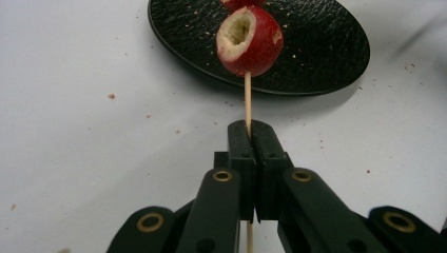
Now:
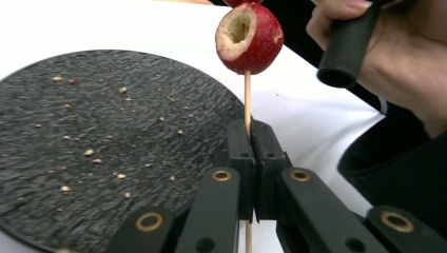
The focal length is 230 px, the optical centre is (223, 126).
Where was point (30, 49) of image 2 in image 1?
out of view
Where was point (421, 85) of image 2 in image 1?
out of view
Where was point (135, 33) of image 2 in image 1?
out of view
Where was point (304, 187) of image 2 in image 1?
on the gripper
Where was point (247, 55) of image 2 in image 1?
moved
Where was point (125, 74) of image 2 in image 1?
out of view
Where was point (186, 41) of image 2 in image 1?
out of view
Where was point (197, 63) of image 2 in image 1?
out of view
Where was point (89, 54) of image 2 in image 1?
out of view
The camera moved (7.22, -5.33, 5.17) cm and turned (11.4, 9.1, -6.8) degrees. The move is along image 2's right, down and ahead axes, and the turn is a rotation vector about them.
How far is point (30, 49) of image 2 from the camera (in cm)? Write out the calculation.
In image 1: out of view, so can't triangulate
Depth ≈ 22.8 cm
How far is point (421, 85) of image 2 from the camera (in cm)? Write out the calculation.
In image 1: out of view, so can't triangulate
Depth ≈ 13.5 cm
